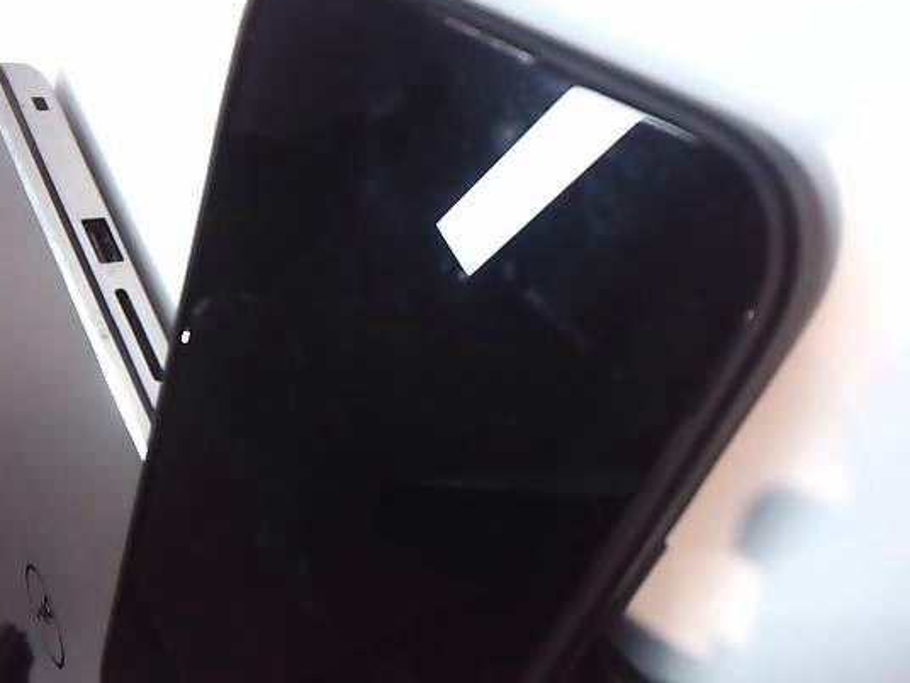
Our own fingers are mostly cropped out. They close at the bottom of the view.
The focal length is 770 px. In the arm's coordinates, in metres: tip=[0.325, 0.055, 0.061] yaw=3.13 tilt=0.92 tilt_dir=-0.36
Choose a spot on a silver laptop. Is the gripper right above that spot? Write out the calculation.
Silver laptop: at (58, 332)
Going straight down, the gripper lands at: (387, 616)
Gap right in the picture: about -0.119 m
Gap up in the picture: about 0.016 m
Picture right, in the arm's axes = (cos(yaw), sin(yaw)) = (cos(3.13), sin(3.13)) = (-1.000, 0.012)
Picture up, in the arm's axes = (-sin(yaw), cos(yaw)) = (-0.012, -1.000)
Move = gap right * picture right + gap up * picture up = -0.119 * (-1.000, 0.012) + 0.016 * (-0.012, -1.000) = (0.119, -0.017) m
Target = tip + move = (0.325, 0.055) + (0.119, -0.017) = (0.444, 0.038) m
Distance to move = sqrt(0.119^2 + (-0.017)^2) = 0.120 m
Lined up (within 0.02 m)? 0.120 >= 0.02, so no
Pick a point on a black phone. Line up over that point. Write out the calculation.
Black phone: at (499, 284)
Going straight down, the gripper lands at: (387, 616)
Gap right in the picture: about 0.014 m
Gap up in the picture: about 0.046 m
Picture right, in the arm's axes = (cos(yaw), sin(yaw)) = (cos(3.13), sin(3.13)) = (-1.000, 0.012)
Picture up, in the arm's axes = (-sin(yaw), cos(yaw)) = (-0.012, -1.000)
Move = gap right * picture right + gap up * picture up = 0.014 * (-1.000, 0.012) + 0.046 * (-0.012, -1.000) = (-0.015, -0.046) m
Target = tip + move = (0.325, 0.055) + (-0.015, -0.046) = (0.310, 0.009) m
Distance to move = sqrt((-0.015)^2 + (-0.046)^2) = 0.048 m
Lined up before the move (within 0.02 m)? 0.048 >= 0.02, so no
